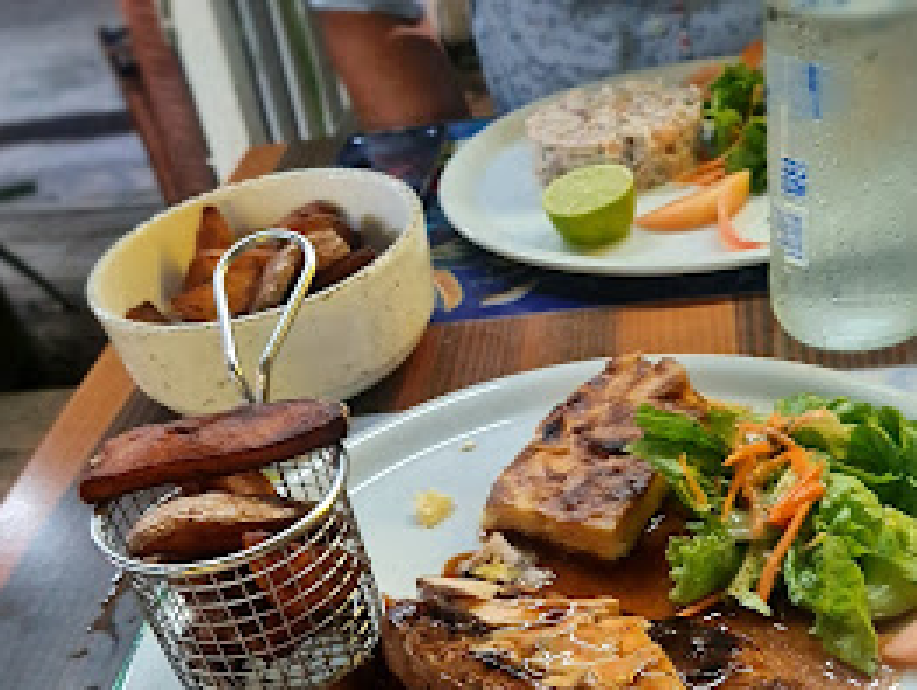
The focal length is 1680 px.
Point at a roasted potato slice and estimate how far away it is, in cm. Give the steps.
Location: (211, 446)
Edge pixels: (82, 481), (344, 415)
Size in the image = √((344 − 82)² + (481 − 415)²) = 270 px
True size ≈ 8.5 cm
Depth = focal length × true size / size in the image = 1680 × 8.5 / 270 = 52.9 cm
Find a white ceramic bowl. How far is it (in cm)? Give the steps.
Location: (323, 320)
Edge pixels: (103, 327), (428, 267)
Size in the image = √((428 − 103)² + (327 − 267)²) = 330 px
True size ≈ 13.2 cm
Depth = focal length × true size / size in the image = 1680 × 13.2 / 330 = 67.2 cm
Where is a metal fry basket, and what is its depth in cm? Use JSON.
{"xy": [264, 593], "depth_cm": 51.6}
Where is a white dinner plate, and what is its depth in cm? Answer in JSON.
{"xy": [530, 236], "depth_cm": 78.4}
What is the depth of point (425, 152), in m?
0.88
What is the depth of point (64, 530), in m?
0.66
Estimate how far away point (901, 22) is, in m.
0.61
